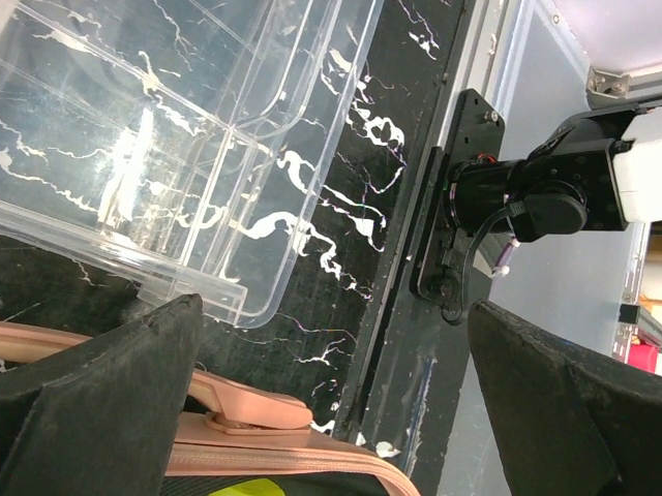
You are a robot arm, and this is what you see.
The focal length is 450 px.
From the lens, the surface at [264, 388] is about 29 centimetres away.
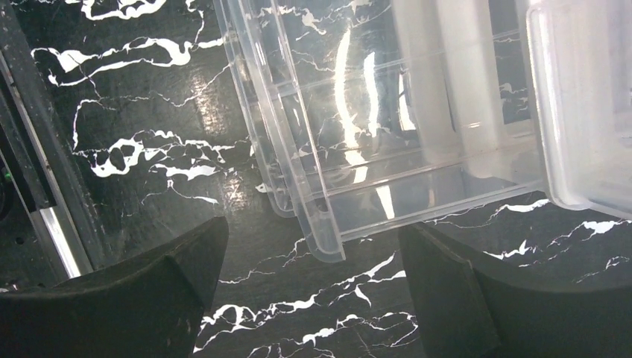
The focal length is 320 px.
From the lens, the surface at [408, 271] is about 13 centimetres away.
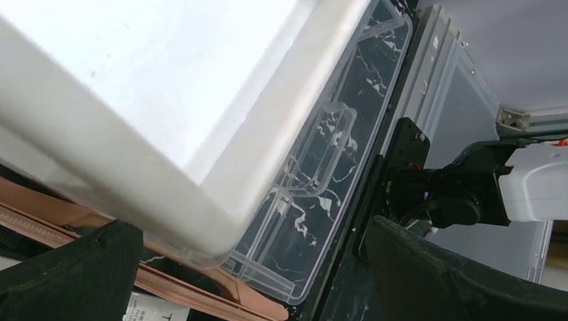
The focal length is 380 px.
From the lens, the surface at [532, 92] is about 66 centimetres away.
